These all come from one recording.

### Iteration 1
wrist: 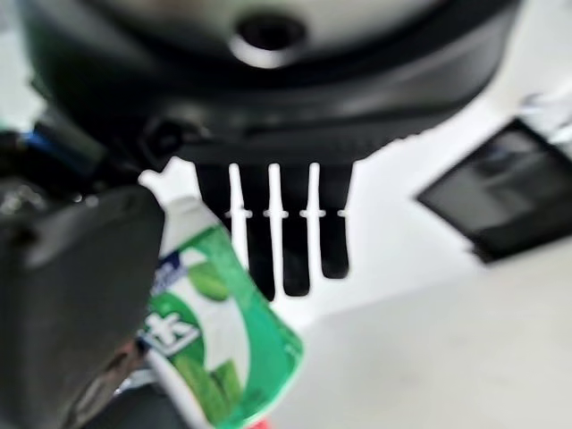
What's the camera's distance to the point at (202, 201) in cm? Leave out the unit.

13.0

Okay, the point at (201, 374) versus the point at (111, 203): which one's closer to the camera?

point at (111, 203)

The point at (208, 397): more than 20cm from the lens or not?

No.

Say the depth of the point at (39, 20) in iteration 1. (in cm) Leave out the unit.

4.3


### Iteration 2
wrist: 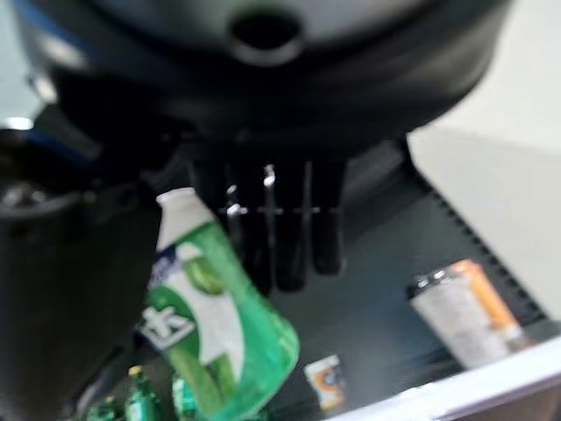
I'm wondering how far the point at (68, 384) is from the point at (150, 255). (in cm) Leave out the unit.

3.6

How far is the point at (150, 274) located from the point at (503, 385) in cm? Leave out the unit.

32.6


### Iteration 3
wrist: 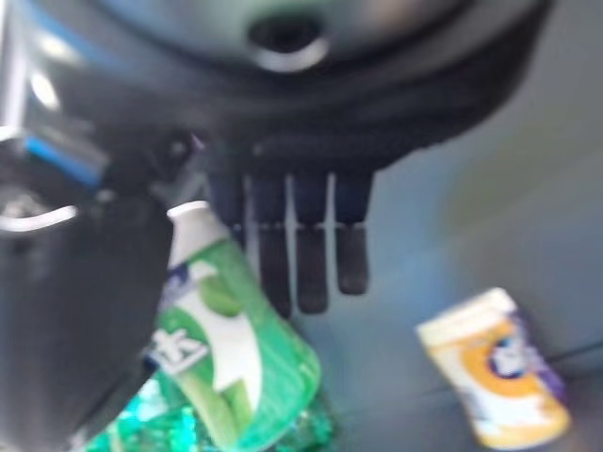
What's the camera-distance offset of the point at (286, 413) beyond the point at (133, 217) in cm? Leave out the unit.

3.3

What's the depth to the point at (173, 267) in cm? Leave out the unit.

9.4

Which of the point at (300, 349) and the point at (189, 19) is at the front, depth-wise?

point at (189, 19)

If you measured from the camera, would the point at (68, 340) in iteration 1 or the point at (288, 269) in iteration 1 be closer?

point at (68, 340) in iteration 1


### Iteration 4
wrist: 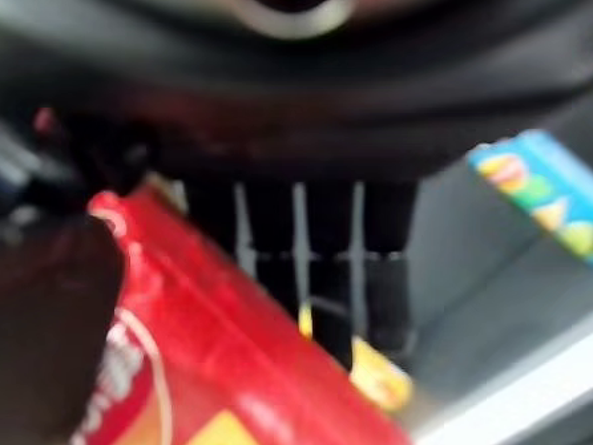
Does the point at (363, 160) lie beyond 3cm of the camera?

Yes.

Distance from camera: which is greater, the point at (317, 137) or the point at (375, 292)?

point at (375, 292)

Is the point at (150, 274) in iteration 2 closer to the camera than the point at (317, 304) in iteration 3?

Yes.

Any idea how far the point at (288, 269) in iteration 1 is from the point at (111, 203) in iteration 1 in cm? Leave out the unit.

8.6


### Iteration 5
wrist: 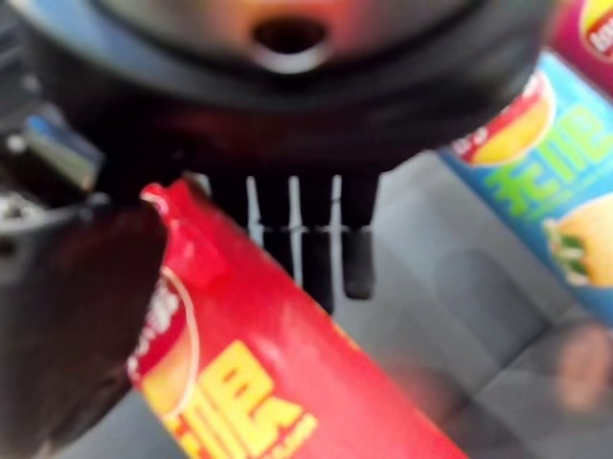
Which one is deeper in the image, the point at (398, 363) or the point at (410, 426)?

point at (398, 363)

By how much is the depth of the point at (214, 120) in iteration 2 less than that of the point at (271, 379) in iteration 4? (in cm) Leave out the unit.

2.7

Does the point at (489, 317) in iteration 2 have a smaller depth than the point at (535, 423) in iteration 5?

No.

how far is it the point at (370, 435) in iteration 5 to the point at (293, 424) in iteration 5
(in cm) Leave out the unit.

2.2

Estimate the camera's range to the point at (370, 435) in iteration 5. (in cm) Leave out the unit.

8.1

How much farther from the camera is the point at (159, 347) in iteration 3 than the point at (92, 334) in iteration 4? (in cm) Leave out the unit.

2.1

